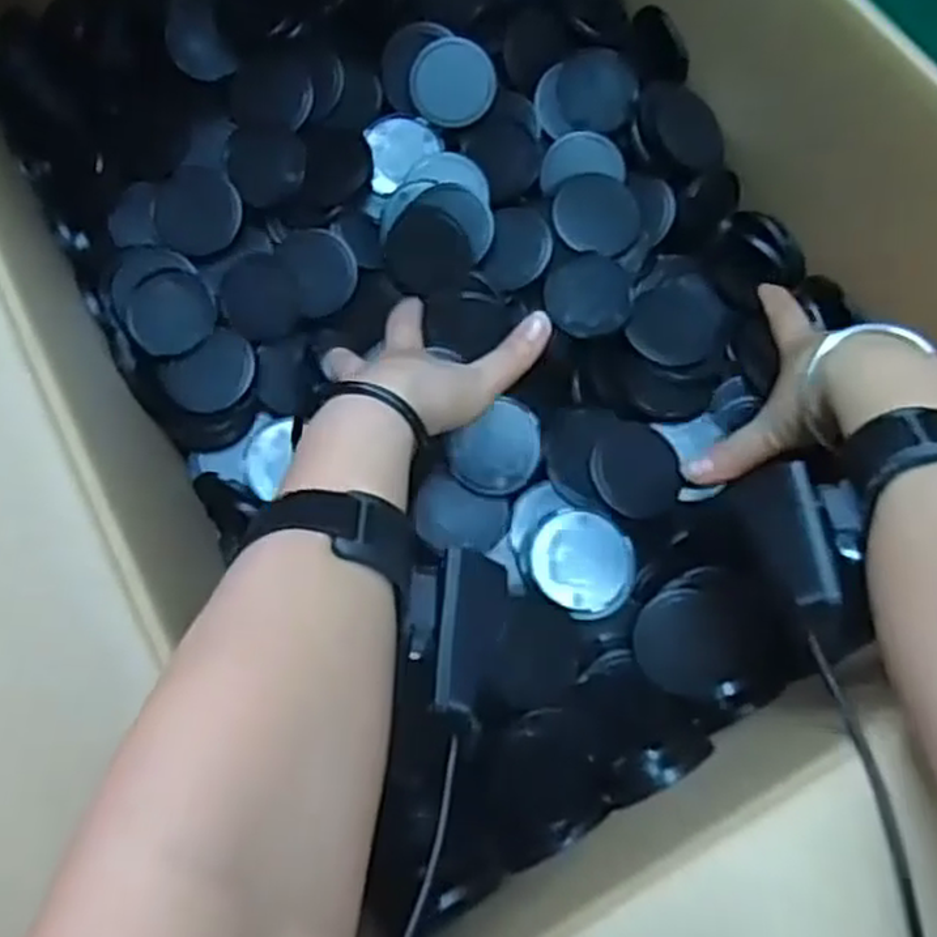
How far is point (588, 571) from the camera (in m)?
0.452
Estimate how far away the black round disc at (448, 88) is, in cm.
54.9
